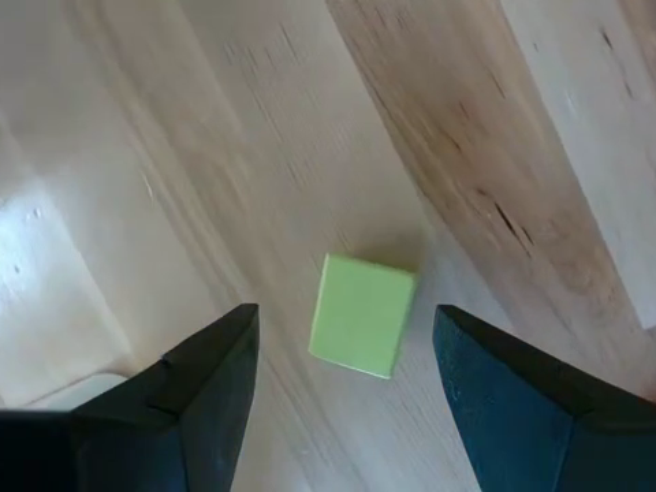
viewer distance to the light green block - 0.141 metres
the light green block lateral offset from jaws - 0.005 metres to the right
